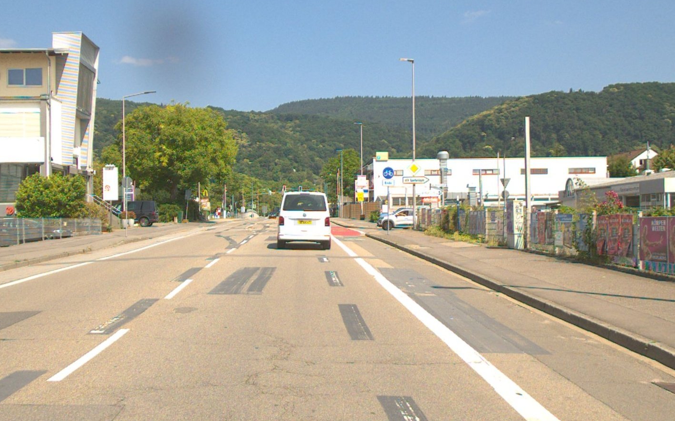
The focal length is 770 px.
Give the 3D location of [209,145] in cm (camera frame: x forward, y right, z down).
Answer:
(7420, -1239, -607)

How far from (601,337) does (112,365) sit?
19.3 feet

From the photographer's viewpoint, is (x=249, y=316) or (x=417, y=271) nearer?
(x=249, y=316)

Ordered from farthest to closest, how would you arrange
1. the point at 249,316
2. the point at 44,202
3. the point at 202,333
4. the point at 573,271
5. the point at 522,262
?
the point at 44,202
the point at 522,262
the point at 573,271
the point at 249,316
the point at 202,333

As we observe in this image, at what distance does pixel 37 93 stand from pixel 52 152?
4.06 metres

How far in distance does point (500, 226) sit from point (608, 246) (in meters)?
9.09

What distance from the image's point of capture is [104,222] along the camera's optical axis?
4799cm

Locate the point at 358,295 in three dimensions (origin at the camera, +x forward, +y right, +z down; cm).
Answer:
(1349, 36, 143)

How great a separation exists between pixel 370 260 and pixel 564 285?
886 centimetres

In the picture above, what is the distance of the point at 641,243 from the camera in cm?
1578

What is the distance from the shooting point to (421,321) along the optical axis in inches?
417

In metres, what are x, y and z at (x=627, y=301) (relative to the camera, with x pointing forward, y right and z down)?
(11.64, 4.33, 1.30)

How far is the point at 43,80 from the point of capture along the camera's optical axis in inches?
1988

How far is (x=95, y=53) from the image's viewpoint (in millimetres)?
57035

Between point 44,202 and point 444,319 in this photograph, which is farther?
point 44,202

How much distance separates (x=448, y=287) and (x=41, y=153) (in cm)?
4000

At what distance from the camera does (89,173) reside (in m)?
58.9

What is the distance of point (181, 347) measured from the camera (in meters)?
8.37

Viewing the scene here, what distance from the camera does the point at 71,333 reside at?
370 inches

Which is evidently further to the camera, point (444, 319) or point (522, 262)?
point (522, 262)

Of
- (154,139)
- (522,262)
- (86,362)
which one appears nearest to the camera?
(86,362)

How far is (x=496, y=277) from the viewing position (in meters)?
15.9

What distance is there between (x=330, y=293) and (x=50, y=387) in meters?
7.57
